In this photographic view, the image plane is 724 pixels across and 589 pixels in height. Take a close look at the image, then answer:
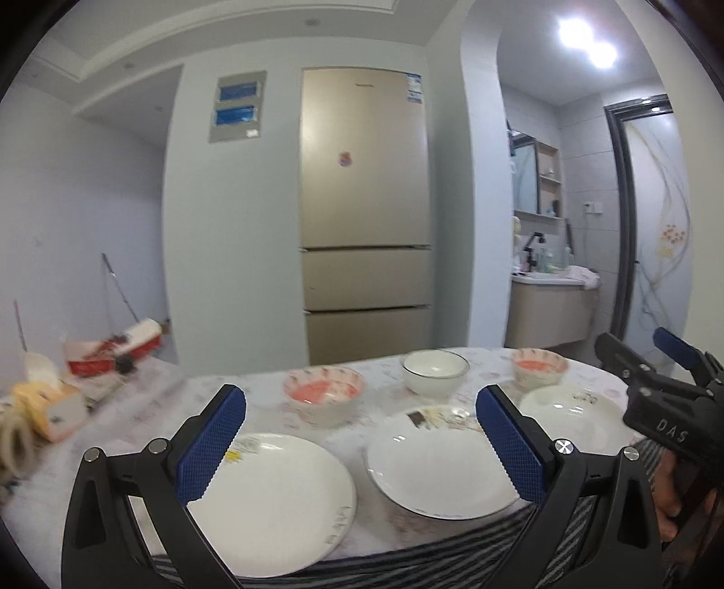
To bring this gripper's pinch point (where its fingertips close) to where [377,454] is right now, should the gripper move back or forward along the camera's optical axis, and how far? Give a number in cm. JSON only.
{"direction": "forward", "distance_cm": 16.1}

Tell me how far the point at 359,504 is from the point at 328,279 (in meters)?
0.893

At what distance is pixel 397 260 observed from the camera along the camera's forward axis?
3.579ft

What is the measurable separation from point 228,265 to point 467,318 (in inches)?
52.90

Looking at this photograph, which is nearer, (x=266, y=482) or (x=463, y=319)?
(x=266, y=482)

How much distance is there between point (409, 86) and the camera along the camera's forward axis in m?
0.919

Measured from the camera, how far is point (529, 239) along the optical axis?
1590 mm

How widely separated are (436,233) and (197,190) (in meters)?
1.467

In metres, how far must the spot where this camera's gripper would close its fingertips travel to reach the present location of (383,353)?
1.061

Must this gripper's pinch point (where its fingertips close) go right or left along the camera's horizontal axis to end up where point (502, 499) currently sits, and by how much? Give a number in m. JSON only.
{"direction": "right", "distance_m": 0.144}

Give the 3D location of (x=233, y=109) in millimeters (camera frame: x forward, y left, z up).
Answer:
(1244, 775, 1181)

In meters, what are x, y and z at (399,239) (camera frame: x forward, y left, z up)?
(1.074, -0.148, 0.258)

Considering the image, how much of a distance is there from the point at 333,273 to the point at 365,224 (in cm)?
22.5

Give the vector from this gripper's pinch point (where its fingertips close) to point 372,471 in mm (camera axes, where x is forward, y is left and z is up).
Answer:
(125, -11, -139)

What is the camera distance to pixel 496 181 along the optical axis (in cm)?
114.5

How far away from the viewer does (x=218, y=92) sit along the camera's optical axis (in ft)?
3.887

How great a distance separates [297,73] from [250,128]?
476 mm

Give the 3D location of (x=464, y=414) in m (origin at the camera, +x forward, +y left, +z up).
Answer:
(0.359, -0.147, -0.157)

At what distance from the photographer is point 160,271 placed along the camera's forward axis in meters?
2.862

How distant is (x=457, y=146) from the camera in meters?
1.226

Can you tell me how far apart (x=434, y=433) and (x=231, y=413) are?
324 millimetres

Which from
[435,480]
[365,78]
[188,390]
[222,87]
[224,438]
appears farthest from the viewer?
[222,87]

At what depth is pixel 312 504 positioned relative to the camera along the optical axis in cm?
23.6

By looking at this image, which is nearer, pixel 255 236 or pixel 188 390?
pixel 188 390

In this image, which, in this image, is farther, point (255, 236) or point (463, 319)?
point (255, 236)

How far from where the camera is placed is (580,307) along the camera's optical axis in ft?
4.573

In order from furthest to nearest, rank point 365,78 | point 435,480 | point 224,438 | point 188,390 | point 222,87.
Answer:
point 222,87 > point 365,78 > point 188,390 > point 435,480 > point 224,438
